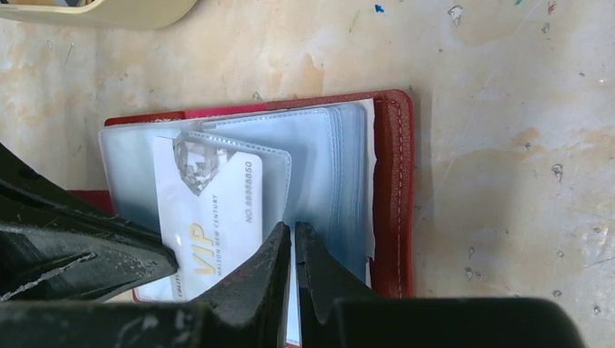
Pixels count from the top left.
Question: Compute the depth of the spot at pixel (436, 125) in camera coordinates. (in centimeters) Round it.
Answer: 13 centimeters

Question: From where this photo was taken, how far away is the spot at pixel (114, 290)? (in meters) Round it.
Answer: 0.18 meters

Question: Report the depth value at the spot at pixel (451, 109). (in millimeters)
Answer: 126 millimeters

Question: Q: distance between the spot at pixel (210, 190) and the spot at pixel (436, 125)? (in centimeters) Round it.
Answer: 9 centimeters

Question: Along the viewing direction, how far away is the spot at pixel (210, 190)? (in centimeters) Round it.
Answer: 16 centimeters

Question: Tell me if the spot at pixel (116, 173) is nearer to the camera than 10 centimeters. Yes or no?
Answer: No

